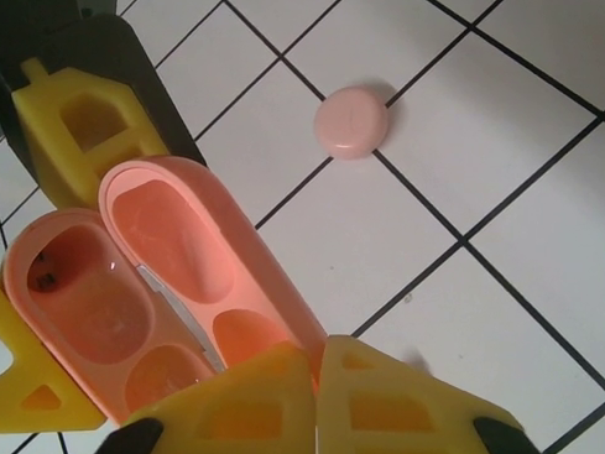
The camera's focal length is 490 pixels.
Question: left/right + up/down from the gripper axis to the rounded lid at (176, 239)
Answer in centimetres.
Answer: left 2.7 cm / up 2.2 cm

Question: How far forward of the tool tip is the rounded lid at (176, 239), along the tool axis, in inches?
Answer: ~0.4 in

